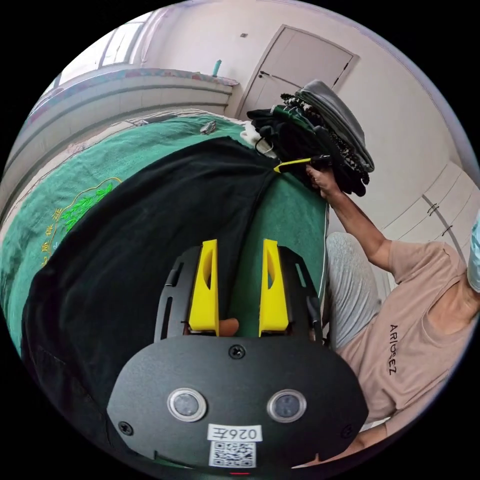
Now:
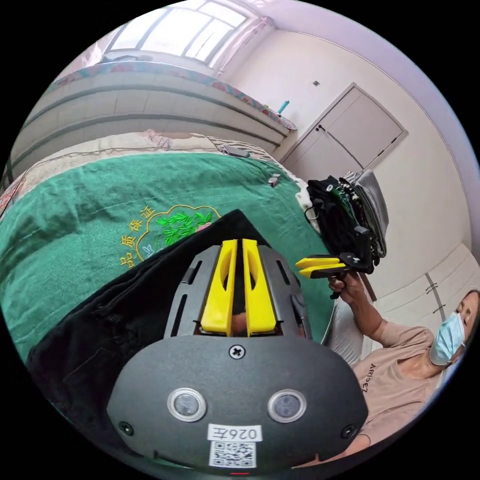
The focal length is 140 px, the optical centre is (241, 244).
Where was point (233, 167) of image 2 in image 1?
[146, 131]
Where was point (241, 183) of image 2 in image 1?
[158, 142]
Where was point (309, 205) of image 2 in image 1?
[257, 137]
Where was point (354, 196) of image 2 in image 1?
[305, 106]
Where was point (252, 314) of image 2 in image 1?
moved
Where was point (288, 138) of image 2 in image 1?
[233, 94]
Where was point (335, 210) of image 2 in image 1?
[288, 129]
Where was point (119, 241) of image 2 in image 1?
[40, 250]
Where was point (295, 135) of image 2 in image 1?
[240, 89]
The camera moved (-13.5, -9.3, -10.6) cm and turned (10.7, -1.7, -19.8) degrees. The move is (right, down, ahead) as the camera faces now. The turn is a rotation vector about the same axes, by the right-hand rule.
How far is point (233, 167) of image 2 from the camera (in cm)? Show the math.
In image 1: (146, 131)
Lens distortion: too large to triangulate
Depth by eye ≈ 49.7 cm
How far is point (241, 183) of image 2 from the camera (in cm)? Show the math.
In image 1: (158, 142)
Lens distortion: too large to triangulate
Depth by eye ≈ 49.1 cm
